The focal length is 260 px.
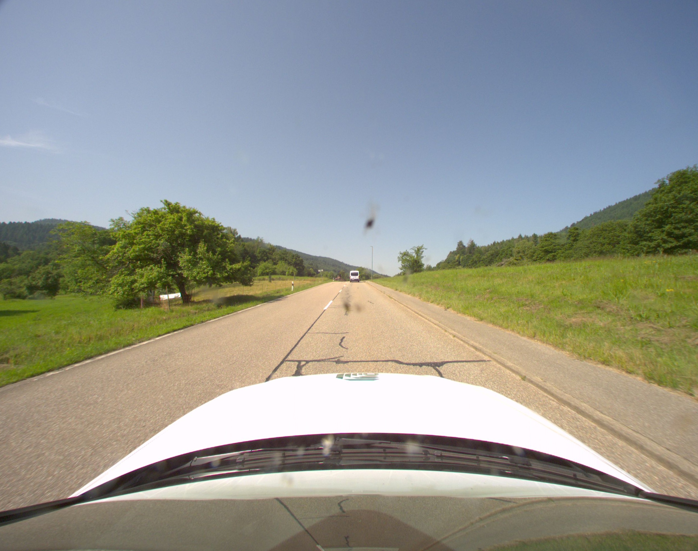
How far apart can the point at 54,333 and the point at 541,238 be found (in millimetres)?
98720

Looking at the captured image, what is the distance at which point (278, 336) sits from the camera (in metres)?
6.72

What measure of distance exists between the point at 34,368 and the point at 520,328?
9707mm

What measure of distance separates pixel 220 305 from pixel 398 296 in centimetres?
1086

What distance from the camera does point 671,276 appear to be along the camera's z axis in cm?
580

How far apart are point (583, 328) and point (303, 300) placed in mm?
14297

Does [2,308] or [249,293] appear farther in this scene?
[2,308]

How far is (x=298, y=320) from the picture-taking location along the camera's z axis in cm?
919

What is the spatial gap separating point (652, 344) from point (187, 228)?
56.9ft

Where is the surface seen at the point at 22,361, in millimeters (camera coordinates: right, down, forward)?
(-7119, 1852, 5608)

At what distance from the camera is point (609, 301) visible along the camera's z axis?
580 cm

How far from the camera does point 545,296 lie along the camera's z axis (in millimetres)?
7454

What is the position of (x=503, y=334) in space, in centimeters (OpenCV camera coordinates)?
(361, 143, 629)

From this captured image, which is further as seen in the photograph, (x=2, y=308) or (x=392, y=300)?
(x=2, y=308)

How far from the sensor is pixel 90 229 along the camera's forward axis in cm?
2514

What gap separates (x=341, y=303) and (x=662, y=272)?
11.9 metres

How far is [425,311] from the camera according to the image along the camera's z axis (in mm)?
10081

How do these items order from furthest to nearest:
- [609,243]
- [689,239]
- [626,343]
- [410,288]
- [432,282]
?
1. [609,243]
2. [689,239]
3. [410,288]
4. [432,282]
5. [626,343]

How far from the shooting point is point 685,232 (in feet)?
98.2

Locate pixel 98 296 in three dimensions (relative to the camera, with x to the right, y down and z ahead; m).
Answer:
(-23.74, 2.03, 24.31)

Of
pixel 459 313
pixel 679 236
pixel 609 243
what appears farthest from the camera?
pixel 609 243

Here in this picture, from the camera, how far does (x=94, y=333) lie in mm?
7438

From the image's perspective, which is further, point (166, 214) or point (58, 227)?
point (58, 227)
